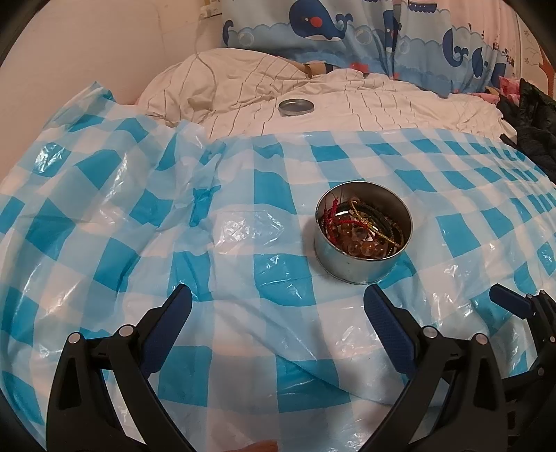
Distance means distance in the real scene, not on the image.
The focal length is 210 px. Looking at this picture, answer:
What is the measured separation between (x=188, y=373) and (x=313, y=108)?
62.4 centimetres

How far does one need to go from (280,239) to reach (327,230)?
4.9 cm

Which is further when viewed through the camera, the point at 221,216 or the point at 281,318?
the point at 221,216

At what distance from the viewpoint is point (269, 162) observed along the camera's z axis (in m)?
0.294

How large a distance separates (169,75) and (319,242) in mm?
742

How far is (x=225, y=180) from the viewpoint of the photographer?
25.5 centimetres

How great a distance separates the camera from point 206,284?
19.8cm

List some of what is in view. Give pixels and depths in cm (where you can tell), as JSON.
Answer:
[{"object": "whale-print pillow", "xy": [330, 31]}, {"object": "rumpled white striped quilt", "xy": [347, 97], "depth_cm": 56.7}, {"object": "white cable", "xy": [198, 57]}, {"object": "dark garment", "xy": [531, 118]}, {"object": "round metal tin", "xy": [361, 267], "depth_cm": 17.0}, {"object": "blue-and-white checked plastic sheet", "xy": [243, 208], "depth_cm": 22.5}]

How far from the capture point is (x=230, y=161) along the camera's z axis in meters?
0.278

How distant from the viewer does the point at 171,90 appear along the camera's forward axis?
0.469 metres

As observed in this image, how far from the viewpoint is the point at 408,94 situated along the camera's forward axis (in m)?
0.567

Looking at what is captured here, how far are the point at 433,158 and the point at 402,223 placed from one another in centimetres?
24.7

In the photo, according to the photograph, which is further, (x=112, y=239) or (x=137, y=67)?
(x=137, y=67)

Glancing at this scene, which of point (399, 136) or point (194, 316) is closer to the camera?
point (194, 316)

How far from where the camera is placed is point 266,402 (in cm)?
12.0

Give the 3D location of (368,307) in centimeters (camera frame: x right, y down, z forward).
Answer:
(5.0, 4.4, 10.2)

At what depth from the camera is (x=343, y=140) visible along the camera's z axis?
372 mm

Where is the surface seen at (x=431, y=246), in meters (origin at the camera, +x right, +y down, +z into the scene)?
(0.168, 0.022, 0.187)
